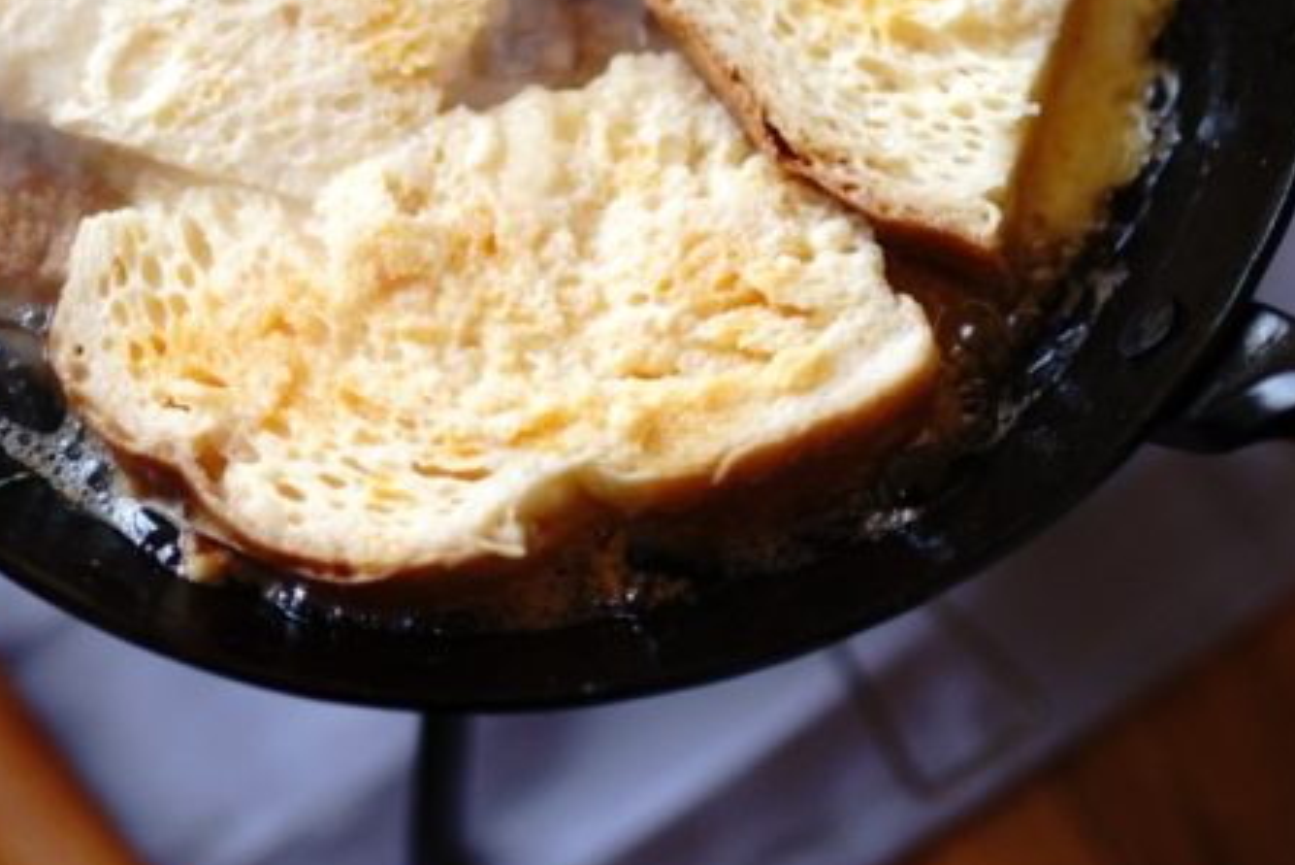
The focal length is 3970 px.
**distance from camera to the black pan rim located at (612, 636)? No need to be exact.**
50 centimetres.

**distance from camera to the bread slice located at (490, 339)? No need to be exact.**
50 centimetres.

